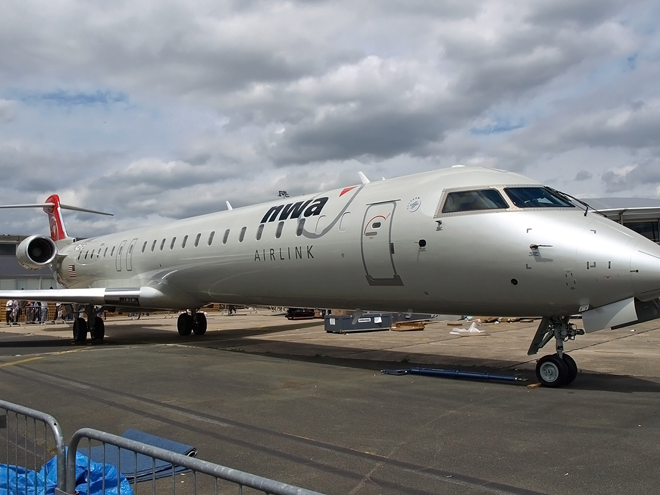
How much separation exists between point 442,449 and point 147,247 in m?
14.1

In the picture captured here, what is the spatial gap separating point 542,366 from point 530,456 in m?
3.74

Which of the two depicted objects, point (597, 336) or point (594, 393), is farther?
point (597, 336)

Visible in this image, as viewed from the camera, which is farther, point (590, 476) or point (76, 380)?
point (76, 380)

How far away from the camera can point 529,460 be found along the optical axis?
520 centimetres

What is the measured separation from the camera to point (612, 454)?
5.29 m

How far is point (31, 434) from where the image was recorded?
21.3 ft

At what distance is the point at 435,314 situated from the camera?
34.3 ft

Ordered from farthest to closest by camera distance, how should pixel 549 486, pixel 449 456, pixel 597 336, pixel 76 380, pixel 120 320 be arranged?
pixel 120 320 → pixel 597 336 → pixel 76 380 → pixel 449 456 → pixel 549 486

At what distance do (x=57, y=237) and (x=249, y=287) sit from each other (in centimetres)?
1574

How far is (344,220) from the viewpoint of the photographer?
1112 cm

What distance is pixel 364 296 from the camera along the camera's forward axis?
35.9ft

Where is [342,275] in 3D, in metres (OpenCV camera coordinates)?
(0.23, 0.52, 11.01)

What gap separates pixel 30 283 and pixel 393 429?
55.8 metres

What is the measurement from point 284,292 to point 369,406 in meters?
5.31

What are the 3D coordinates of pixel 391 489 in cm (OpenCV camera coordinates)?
(47, 187, 453)

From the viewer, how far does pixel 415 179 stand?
10.6m

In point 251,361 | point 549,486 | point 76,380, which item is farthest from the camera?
point 251,361

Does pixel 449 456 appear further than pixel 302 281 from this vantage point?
No

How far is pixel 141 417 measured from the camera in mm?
7152

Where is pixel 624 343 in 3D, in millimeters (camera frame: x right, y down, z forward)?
(7617, 2473, 15183)

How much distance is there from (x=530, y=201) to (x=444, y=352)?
5.64m

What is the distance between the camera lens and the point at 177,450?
5.48 metres
